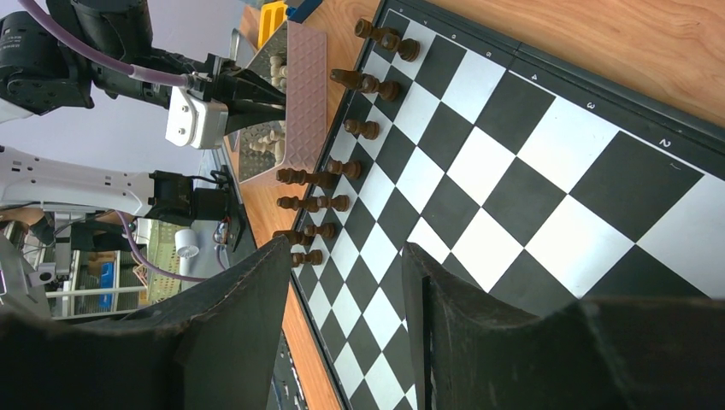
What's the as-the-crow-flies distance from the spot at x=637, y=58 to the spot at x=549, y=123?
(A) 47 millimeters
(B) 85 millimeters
A

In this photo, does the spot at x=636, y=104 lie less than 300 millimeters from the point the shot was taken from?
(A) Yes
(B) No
A

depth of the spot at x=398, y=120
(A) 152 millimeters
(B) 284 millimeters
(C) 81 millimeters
B

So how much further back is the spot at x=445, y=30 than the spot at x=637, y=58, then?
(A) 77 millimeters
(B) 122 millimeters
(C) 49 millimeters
A

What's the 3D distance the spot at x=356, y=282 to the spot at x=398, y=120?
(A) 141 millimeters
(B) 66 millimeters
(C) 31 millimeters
A

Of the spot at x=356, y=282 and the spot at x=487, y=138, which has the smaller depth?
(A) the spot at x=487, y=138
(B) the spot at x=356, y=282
A

